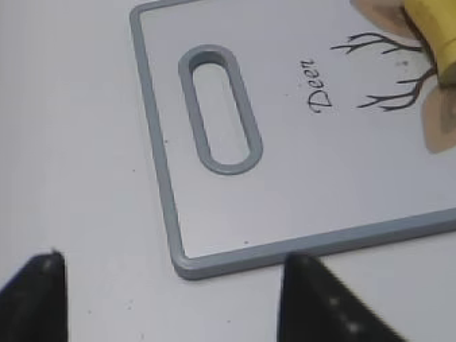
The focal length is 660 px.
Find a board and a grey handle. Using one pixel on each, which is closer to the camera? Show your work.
Board: pixel (367, 155), depth ≈ 38.2 cm
Grey handle: pixel (203, 54), depth ≈ 44.9 cm
Compare the depths: 38.2 < 44.9
Closer: board
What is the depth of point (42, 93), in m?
0.452
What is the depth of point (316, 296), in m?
0.099
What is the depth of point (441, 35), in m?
0.402
